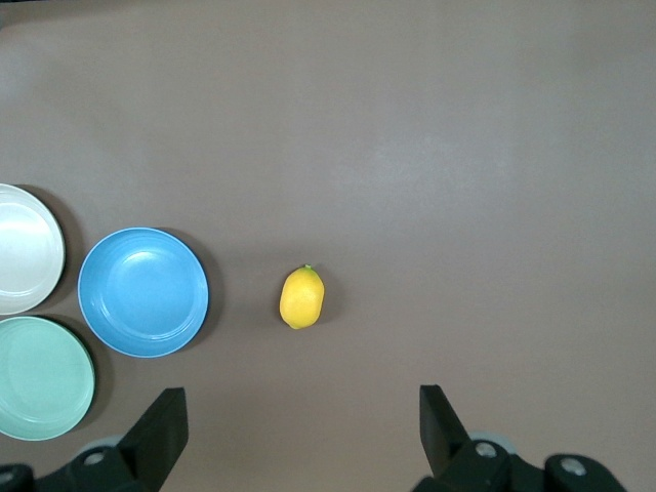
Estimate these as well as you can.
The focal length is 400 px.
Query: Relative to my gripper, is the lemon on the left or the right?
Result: Left.
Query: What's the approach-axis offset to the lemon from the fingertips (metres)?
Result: 0.381 m.
